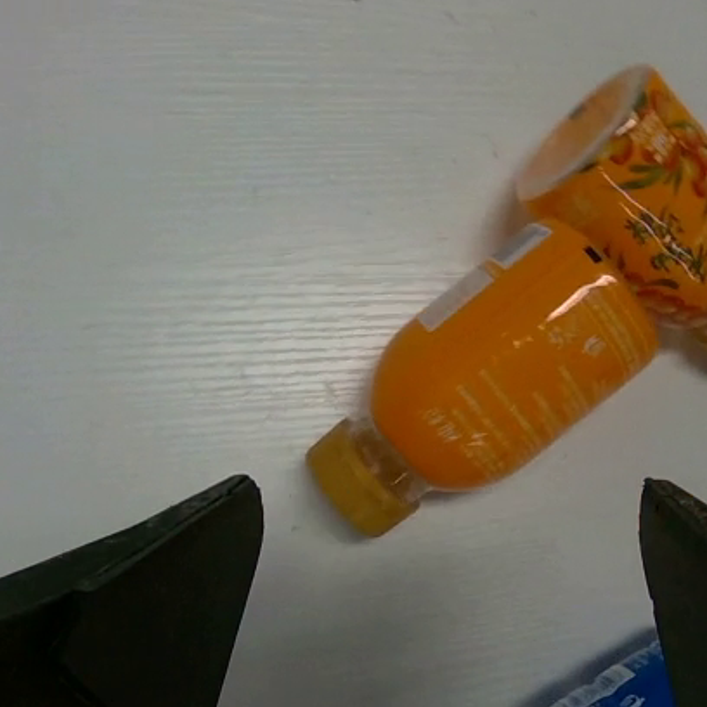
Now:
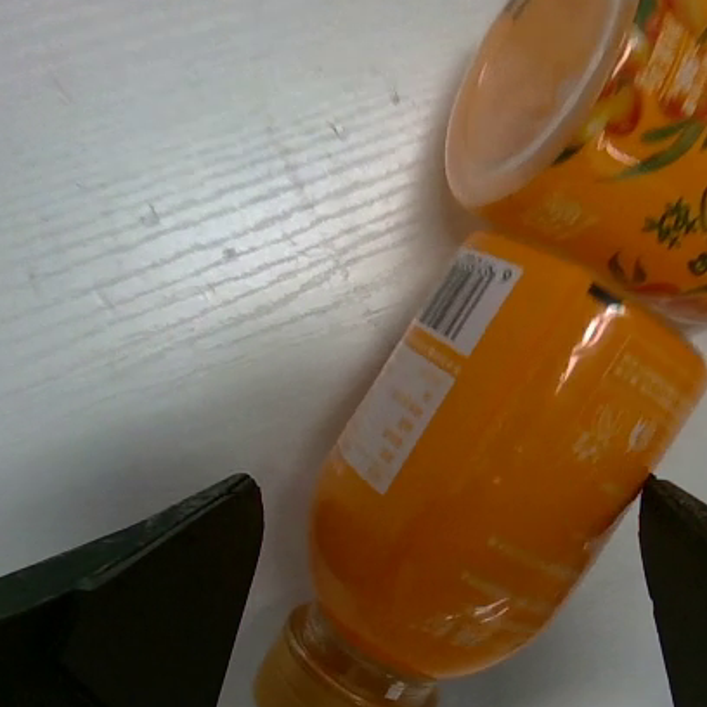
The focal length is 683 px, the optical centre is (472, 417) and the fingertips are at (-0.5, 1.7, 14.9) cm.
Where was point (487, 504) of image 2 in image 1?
[488, 347]
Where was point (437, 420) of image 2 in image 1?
[475, 299]
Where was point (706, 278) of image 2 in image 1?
[661, 272]
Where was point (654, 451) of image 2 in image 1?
[603, 368]
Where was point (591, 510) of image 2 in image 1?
[551, 381]
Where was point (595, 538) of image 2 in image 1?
[552, 412]
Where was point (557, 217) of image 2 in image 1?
[577, 207]
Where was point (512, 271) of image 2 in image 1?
[546, 231]
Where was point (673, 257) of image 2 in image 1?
[641, 251]
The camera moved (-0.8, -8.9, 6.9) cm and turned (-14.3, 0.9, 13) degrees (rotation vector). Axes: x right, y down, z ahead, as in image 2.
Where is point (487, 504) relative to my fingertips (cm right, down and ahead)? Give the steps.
Match in image 1: (488, 347)
Lens distortion: small
Without the rotation = (488, 347) rotated by (14.3, -0.9, -13) degrees = (441, 167)
Disparity in y = 167 − 504 = -337 px
Pixels from centre = 167 − 417 = -250 px
Depth = (focal length × move down − pixels from centre × move ahead) ÷ disparity = (683 × (-8.9) − (-250) × 6.9) ÷ (-337) = (-6078.7 − (-1725)) ÷ (-337) = -4353.7 ÷ (-337) = 12.9 cm
Right of the camera = (x − centre x) × depth ÷ focal length = (487 − 472) × 12.9 ÷ 683 = 0.3 cm
Down from the camera = (y − centre y) × depth ÷ focal length = (504 − 417) × 12.9 ÷ 683 = 1.6 cm
Offset = (right, down, depth) − fingertips = (0.3, 1.6, 12.9) − (-0.5, 1.7, 14.9) = (0.8, -0.1, -2.0) cm
Between the fingers? maybe
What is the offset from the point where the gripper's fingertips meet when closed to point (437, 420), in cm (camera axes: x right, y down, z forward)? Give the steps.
Match in image 1: (475, 299)
Lens distortion: small
Without the rotation = (475, 299) rotated by (14.3, -0.9, -13) degrees = (415, 117)
Disparity in y = 117 − 420 = -303 px
Pixels from centre = 117 − 417 = -300 px
Depth = (focal length × move down − pixels from centre × move ahead) ÷ disparity = (683 × (-8.9) − (-300) × 6.9) ÷ (-303) = (-6078.7 − (-2070)) ÷ (-303) = -4008.7 ÷ (-303) = 13.2 cm
Right of the camera = (x − centre x) × depth ÷ focal length = (437 − 472) × 13.2 ÷ 683 = -0.7 cm
Down from the camera = (y − centre y) × depth ÷ focal length = (420 − 417) × 13.2 ÷ 683 = 0.1 cm
Offset = (right, down, depth) − fingertips = (-0.7, 0.1, 13.2) − (-0.5, 1.7, 14.9) = (-0.2, -1.6, -1.7) cm
Between the fingers? no
